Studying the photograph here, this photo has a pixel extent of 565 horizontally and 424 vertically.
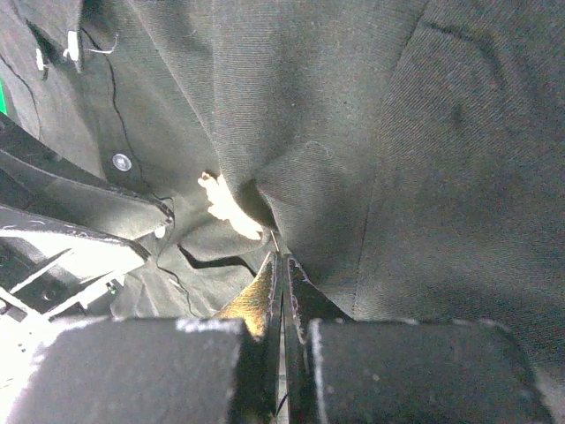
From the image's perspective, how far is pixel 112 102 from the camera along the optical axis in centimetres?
20.5

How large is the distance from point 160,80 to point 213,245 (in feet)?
0.332

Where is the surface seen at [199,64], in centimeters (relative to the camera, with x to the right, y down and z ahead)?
(-3.4, -6.0, 13.5)

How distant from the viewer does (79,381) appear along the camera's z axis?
0.031 metres

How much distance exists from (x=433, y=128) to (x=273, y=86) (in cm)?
5.1

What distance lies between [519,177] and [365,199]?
0.049 metres

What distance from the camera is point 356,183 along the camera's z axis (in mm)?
122

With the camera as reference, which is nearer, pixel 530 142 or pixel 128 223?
pixel 530 142

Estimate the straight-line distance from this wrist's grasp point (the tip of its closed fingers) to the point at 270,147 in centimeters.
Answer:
4.9

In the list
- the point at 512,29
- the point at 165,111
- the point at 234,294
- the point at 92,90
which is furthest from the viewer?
the point at 234,294

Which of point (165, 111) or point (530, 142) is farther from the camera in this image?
point (165, 111)

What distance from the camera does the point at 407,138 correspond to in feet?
0.318

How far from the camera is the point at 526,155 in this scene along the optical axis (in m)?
0.081

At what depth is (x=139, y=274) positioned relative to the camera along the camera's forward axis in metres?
0.435

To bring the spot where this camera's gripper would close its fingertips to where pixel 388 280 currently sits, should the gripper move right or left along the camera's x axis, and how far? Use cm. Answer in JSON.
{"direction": "right", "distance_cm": 4.1}

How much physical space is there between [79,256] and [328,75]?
15.7 centimetres

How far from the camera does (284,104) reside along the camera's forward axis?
11.5 centimetres

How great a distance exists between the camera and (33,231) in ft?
0.554

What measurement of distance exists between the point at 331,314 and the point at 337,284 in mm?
70

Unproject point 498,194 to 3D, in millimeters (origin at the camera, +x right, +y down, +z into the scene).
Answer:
(55, -5, 90)

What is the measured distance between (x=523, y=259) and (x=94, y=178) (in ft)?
0.670

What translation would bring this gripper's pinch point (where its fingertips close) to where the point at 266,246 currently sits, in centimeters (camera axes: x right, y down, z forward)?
(-0.9, -0.2, 4.0)

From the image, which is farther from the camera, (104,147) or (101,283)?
(104,147)

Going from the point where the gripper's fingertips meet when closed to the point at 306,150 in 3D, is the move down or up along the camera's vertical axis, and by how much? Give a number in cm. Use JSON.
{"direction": "up", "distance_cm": 4.3}

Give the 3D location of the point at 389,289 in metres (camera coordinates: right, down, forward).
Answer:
(0.040, 0.028, 0.133)

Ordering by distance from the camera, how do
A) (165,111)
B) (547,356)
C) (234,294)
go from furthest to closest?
(234,294), (165,111), (547,356)

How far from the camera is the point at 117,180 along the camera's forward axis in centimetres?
24.5
